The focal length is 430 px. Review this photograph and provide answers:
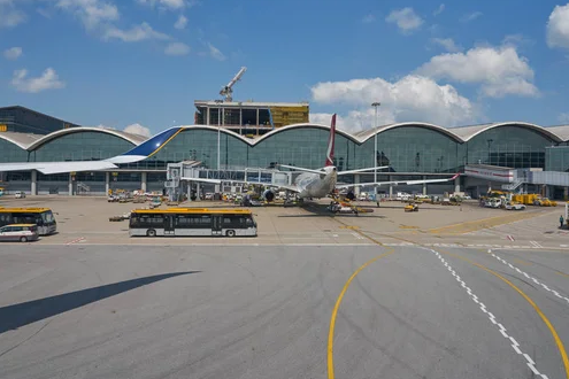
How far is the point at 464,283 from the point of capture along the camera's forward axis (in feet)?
69.6

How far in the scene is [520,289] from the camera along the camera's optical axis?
19848 mm

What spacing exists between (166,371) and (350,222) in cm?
4092

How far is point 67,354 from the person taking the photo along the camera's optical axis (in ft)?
41.7

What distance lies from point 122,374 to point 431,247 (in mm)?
26720

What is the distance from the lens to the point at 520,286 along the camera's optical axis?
2052 cm

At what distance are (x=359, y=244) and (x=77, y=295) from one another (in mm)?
21066

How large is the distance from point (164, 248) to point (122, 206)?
152 feet

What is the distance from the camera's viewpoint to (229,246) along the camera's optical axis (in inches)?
1280

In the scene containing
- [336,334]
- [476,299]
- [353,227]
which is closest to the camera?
[336,334]

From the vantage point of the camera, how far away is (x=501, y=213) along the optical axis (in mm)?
66041

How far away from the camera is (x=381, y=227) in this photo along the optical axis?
4561cm

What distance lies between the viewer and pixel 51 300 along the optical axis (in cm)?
1839

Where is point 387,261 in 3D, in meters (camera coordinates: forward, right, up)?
(26.91, 6.58, -4.57)

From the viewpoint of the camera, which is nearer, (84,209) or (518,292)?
(518,292)

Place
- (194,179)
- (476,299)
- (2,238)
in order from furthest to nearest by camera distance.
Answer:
(194,179) > (2,238) > (476,299)

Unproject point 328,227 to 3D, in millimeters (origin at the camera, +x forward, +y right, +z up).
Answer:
(44319, 4575, -4021)

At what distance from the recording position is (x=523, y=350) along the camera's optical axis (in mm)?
12621

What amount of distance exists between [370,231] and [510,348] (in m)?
29.8

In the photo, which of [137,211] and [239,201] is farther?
[239,201]

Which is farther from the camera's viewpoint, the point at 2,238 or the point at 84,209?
the point at 84,209

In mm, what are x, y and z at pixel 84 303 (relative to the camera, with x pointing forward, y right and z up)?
(17836, -8044, -4622)

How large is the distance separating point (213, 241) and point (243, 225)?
352 centimetres
